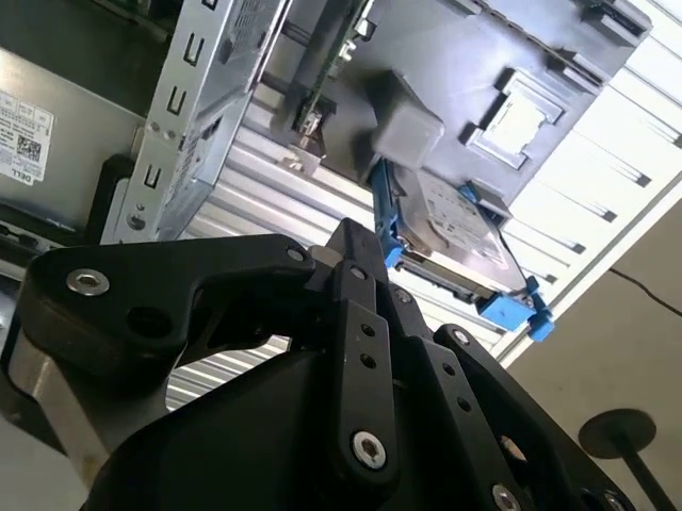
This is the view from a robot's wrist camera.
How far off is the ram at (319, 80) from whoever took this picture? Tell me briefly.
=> 26.5 centimetres.
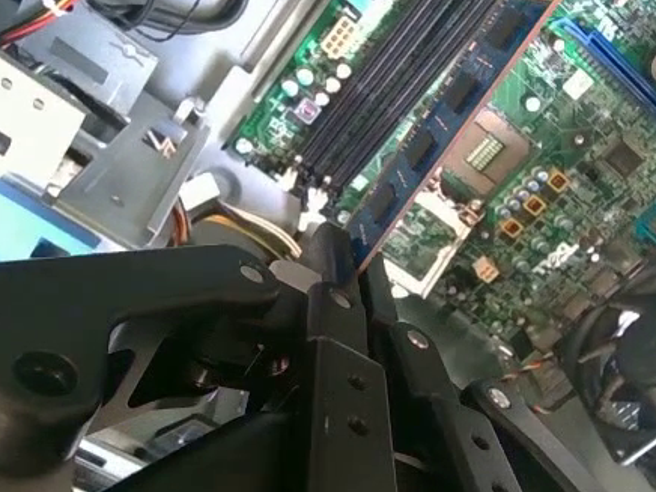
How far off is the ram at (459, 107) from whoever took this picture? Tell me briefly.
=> 13.8 centimetres.
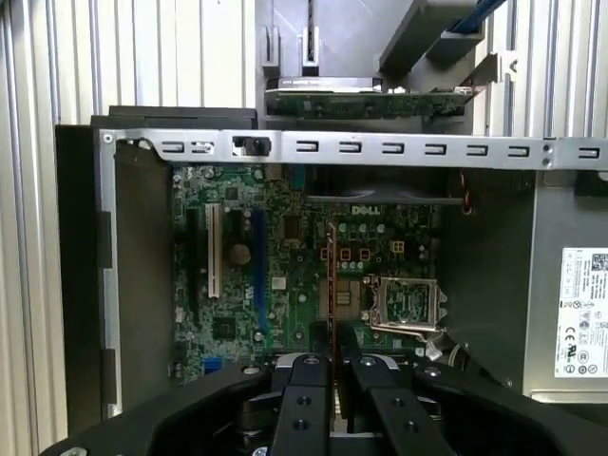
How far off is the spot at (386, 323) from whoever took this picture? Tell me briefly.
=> 35.4 centimetres.
